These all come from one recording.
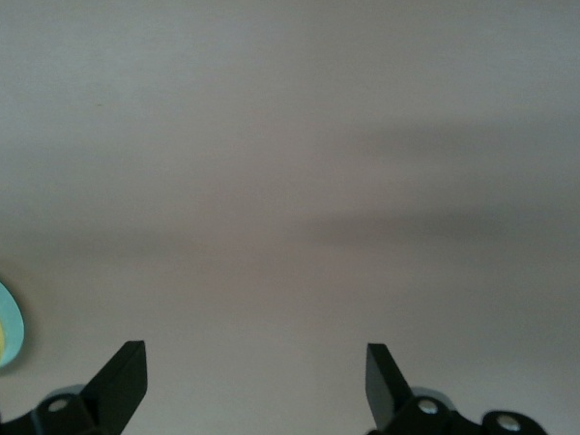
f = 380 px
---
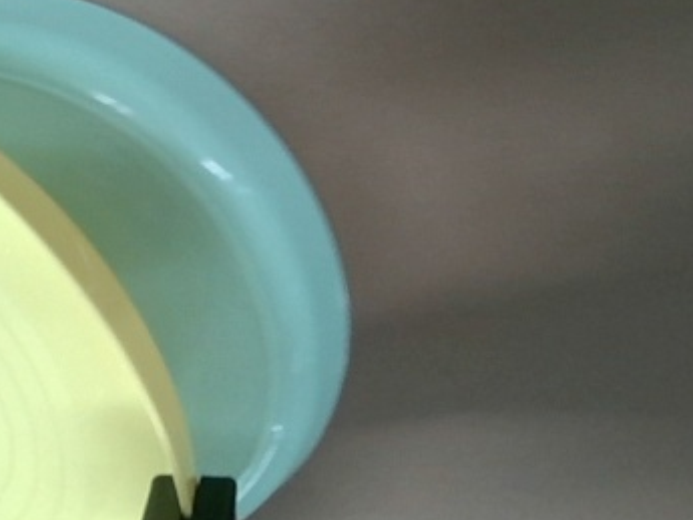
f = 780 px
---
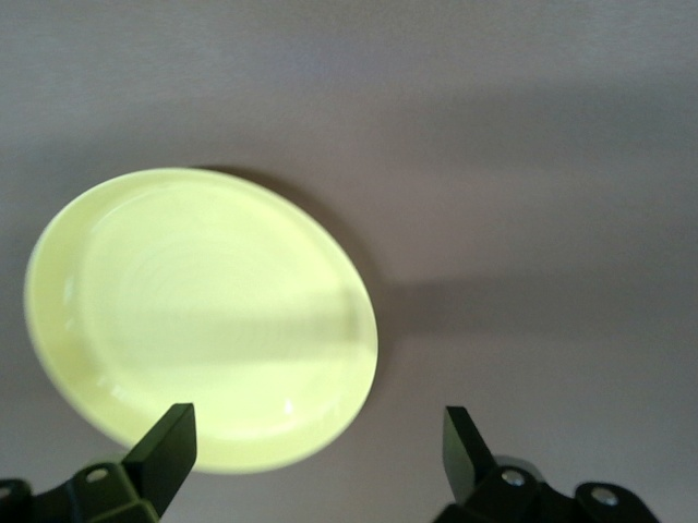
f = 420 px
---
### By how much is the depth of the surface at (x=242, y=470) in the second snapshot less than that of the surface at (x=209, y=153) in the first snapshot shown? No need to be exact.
0.18 metres

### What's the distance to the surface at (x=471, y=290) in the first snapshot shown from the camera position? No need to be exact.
0.43 metres

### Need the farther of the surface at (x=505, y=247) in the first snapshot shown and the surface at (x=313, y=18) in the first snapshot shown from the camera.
The surface at (x=505, y=247) in the first snapshot shown

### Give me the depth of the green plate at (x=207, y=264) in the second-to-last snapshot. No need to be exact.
0.19 metres

